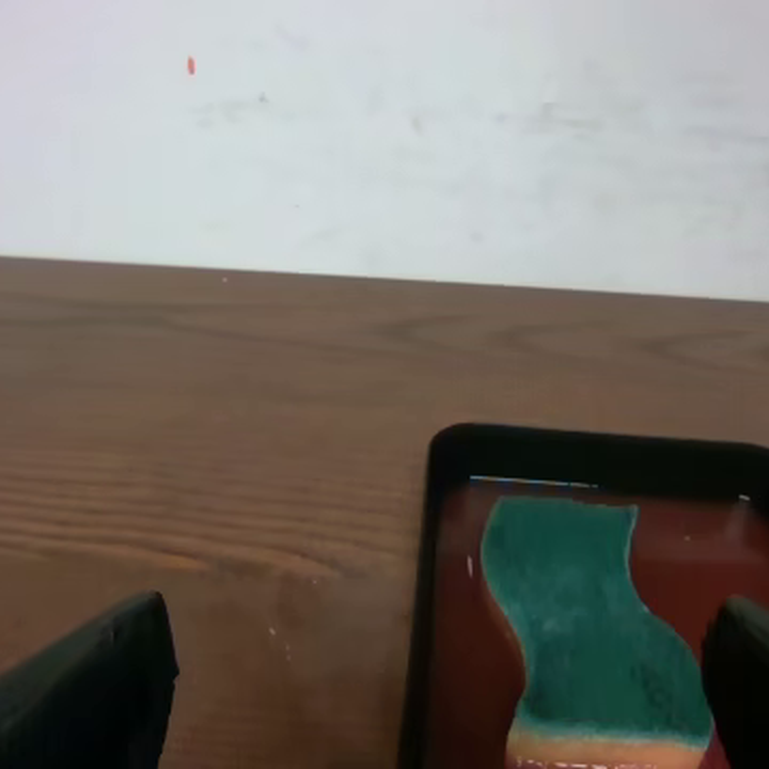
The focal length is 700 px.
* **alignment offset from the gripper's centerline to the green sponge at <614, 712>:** right by 5.9 cm; down by 13.0 cm
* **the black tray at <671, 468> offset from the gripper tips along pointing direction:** 23.5 cm
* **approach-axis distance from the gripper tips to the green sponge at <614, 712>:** 9.1 cm
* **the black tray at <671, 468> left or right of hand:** right
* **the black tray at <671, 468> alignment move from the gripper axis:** right by 12.0 cm; down by 12.6 cm
